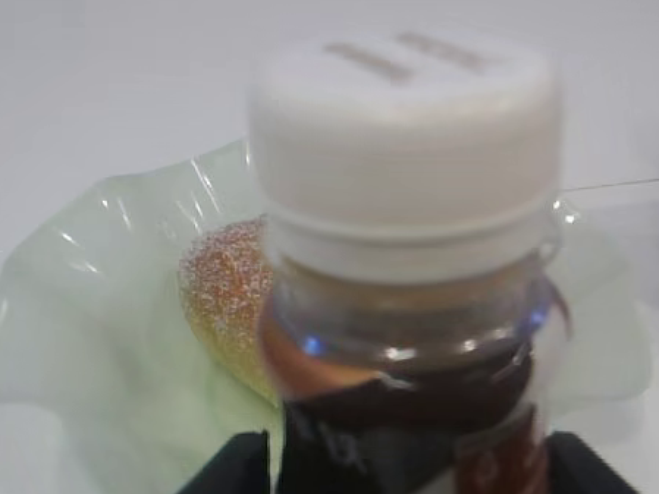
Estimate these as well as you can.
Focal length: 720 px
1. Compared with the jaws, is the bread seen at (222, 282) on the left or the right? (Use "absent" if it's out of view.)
left
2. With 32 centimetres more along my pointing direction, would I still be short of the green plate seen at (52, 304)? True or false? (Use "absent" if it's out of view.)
false
